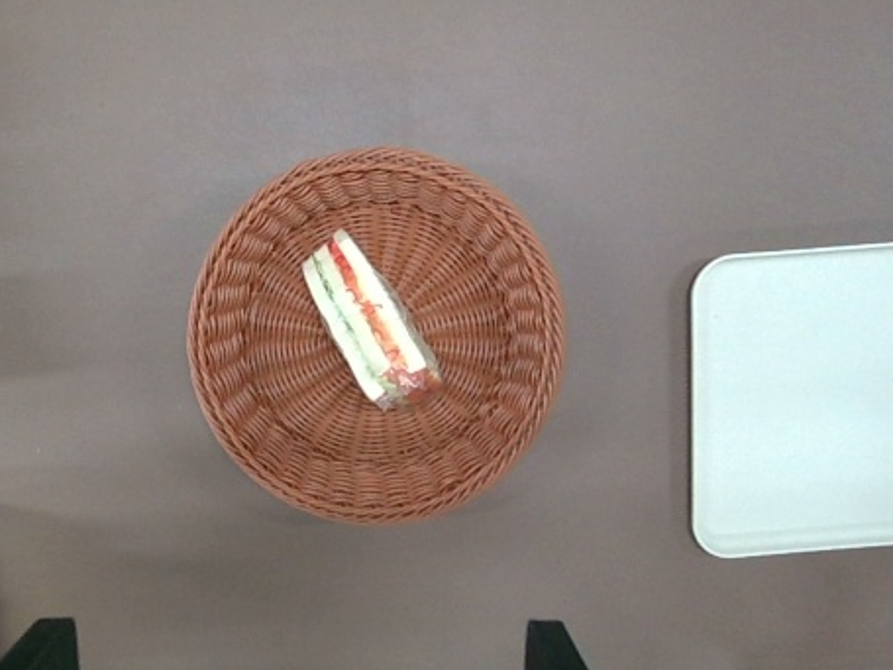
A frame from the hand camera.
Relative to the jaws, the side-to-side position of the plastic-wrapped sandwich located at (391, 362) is 0.03 metres right.
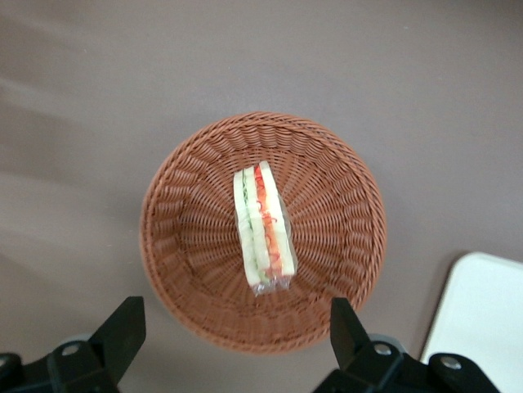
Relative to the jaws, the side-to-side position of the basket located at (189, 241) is 0.08 metres left.
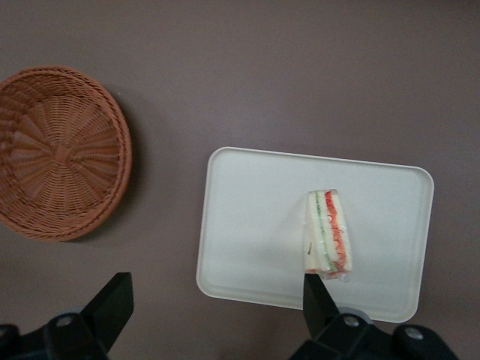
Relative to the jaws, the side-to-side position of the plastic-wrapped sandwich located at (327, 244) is 0.15 metres right.
